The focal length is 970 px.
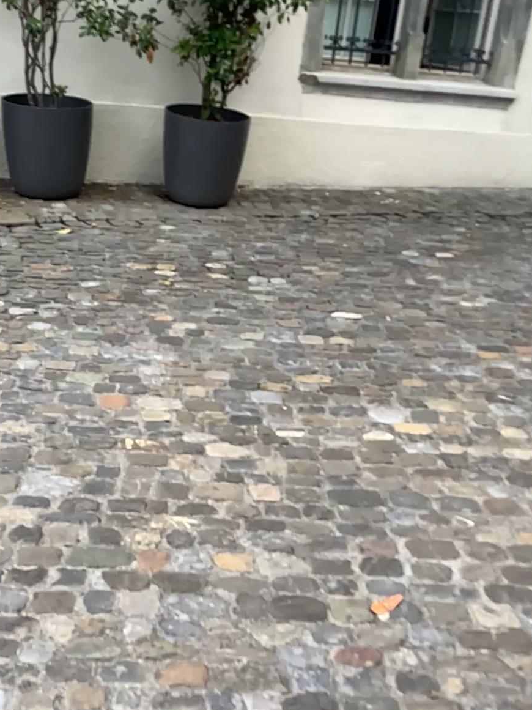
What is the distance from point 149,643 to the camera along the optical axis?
2.00 meters

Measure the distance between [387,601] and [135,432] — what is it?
1.02 m

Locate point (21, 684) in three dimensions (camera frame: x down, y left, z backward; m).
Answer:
(0.64, 0.48, -1.85)

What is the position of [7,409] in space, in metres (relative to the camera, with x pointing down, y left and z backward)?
(0.17, 0.81, -2.99)

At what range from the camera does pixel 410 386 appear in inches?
137

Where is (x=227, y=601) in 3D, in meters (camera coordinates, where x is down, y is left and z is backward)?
(0.55, 0.09, -2.16)

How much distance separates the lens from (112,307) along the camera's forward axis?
3977 mm

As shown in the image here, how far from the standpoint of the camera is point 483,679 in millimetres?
1997

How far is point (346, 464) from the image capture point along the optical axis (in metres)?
2.86

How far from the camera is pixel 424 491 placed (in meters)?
2.75

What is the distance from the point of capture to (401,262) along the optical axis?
5049 millimetres

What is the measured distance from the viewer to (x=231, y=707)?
6.04 feet

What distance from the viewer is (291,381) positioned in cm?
340
